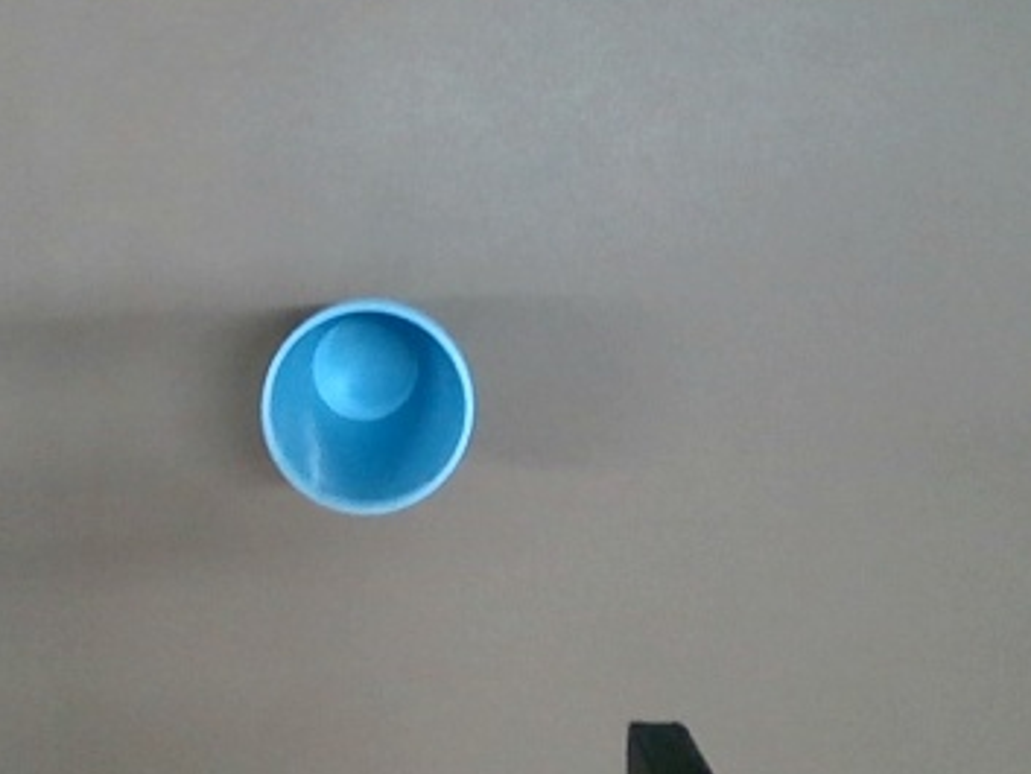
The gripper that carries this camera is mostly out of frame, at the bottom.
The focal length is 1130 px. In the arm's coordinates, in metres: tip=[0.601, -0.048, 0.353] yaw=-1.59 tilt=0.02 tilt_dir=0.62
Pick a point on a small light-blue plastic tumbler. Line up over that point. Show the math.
Small light-blue plastic tumbler: pixel (366, 404)
Where the gripper would land: (346, 388)
Error right in the image: about 0.008 m
Error up in the image: about -0.008 m
Image right, in the arm's axes = (cos(yaw), sin(yaw)) = (cos(-1.59), sin(-1.59)) = (-0.019, -1.000)
Image up, in the arm's axes = (-sin(yaw), cos(yaw)) = (1.000, -0.019)
Move = error right * image right + error up * image up = 0.008 * (-0.019, -1.000) + (-0.008) * (1.000, -0.019) = (-0.008, -0.008) m
Goal = tip + move = (0.601, -0.048) + (-0.008, -0.008) = (0.593, -0.056) m
Distance to move = sqrt((-0.008)^2 + (-0.008)^2) = 0.011 m
Lined up to begin with (within 0.02 m)? 0.011 < 0.02, so yes
